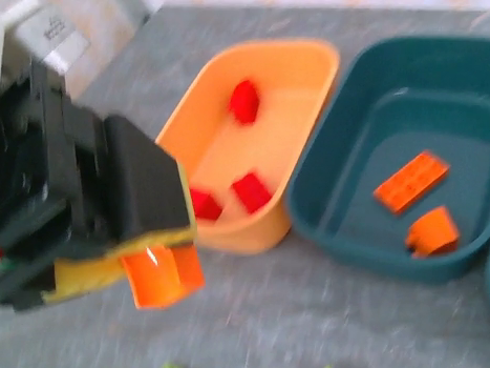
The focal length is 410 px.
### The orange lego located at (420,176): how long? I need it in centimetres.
6.6

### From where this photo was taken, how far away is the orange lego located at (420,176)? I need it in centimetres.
37.6

